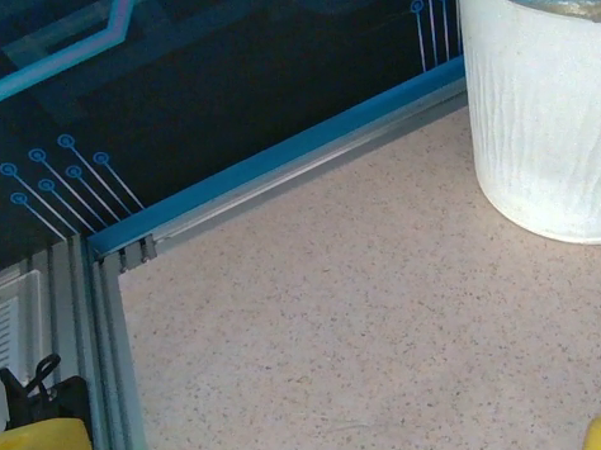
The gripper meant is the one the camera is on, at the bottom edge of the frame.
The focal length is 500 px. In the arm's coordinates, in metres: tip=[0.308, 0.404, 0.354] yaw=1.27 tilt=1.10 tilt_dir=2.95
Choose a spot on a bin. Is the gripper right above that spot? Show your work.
Bin: at (600, 119)
Spot straight below the gripper: below the image
Error right in the image ≈ 0.155 m
Error up in the image ≈ 0.250 m
Image right, in the arm's axes = (cos(yaw), sin(yaw)) = (cos(1.27), sin(1.27)) = (0.296, 0.955)
Image up, in the arm's axes = (-sin(yaw), cos(yaw)) = (-0.955, 0.296)
Move = error right × image right + error up × image up = 0.155 × (0.296, 0.955) + 0.250 × (-0.955, 0.296) = (-0.193, 0.222) m
Goal = tip + move = (0.308, 0.404) + (-0.193, 0.222) = (0.115, 0.626) m
Length of the move = √((-0.193)² + 0.222²) = 0.294 m
Lined up (within 0.02 m)? 0.294 ≥ 0.02, so no
